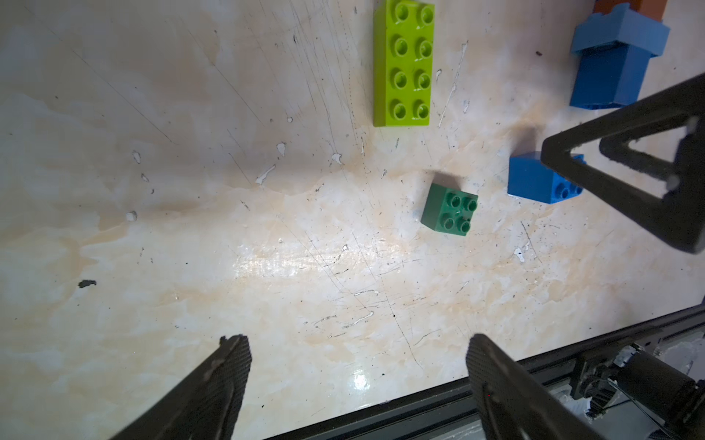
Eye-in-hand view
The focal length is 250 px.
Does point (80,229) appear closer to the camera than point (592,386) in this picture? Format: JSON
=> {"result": true}
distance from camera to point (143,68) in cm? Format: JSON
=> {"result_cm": 12.2}
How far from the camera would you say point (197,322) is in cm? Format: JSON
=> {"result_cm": 16.2}
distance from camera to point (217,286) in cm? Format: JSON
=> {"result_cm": 16.0}
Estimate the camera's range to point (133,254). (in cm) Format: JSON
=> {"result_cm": 14.0}
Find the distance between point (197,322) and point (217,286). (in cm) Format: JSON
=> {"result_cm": 2.6}
